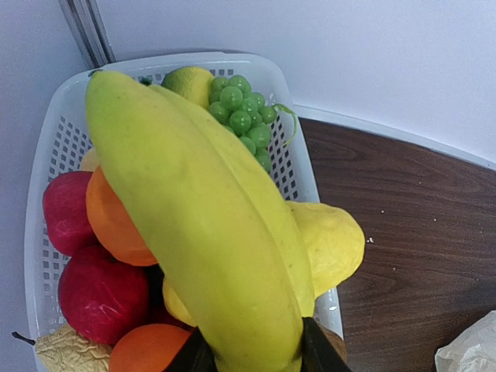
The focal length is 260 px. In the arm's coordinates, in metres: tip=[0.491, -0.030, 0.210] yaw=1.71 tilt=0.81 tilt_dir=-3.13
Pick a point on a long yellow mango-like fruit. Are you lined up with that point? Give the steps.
Long yellow mango-like fruit: at (253, 180)
Going straight down, the gripper lands at: (257, 328)
Error right in the image: about -0.005 m
Error up in the image: about 0.049 m
Image right, in the arm's axes = (cos(yaw), sin(yaw)) = (cos(1.71), sin(1.71)) = (-0.139, 0.990)
Image up, in the arm's axes = (-sin(yaw), cos(yaw)) = (-0.990, -0.139)
Move = error right * image right + error up * image up = -0.005 * (-0.139, 0.990) + 0.049 * (-0.990, -0.139) = (-0.048, -0.012) m
Target = tip + move = (0.491, -0.030) + (-0.048, -0.012) = (0.443, -0.042) m
Distance to move = sqrt((-0.048)^2 + (-0.012)^2) = 0.049 m
Lined up (within 0.02 m)? 0.049 >= 0.02, so no
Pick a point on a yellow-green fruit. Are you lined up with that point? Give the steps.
Yellow-green fruit: at (204, 229)
Going straight down, the gripper lands at: (257, 328)
Error right in the image: about -0.019 m
Error up in the image: about 0.030 m
Image right, in the arm's axes = (cos(yaw), sin(yaw)) = (cos(1.71), sin(1.71)) = (-0.139, 0.990)
Image up, in the arm's axes = (-sin(yaw), cos(yaw)) = (-0.990, -0.139)
Move = error right * image right + error up * image up = -0.019 * (-0.139, 0.990) + 0.030 * (-0.990, -0.139) = (-0.027, -0.023) m
Target = tip + move = (0.491, -0.030) + (-0.027, -0.023) = (0.464, -0.053) m
Distance to move = sqrt((-0.027)^2 + (-0.023)^2) = 0.035 m
Lined up (within 0.02 m)? 0.035 >= 0.02, so no
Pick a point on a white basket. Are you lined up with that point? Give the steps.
White basket: at (64, 141)
Going straight down, the gripper lands at: (257, 328)
Error right in the image: about -0.199 m
Error up in the image: about 0.152 m
Image right, in the arm's axes = (cos(yaw), sin(yaw)) = (cos(1.71), sin(1.71)) = (-0.139, 0.990)
Image up, in the arm's axes = (-sin(yaw), cos(yaw)) = (-0.990, -0.139)
Move = error right * image right + error up * image up = -0.199 * (-0.139, 0.990) + 0.152 * (-0.990, -0.139) = (-0.123, -0.218) m
Target = tip + move = (0.491, -0.030) + (-0.123, -0.218) = (0.368, -0.248) m
Distance to move = sqrt((-0.123)^2 + (-0.218)^2) = 0.250 m
Lined up (within 0.02 m)? 0.250 >= 0.02, so no
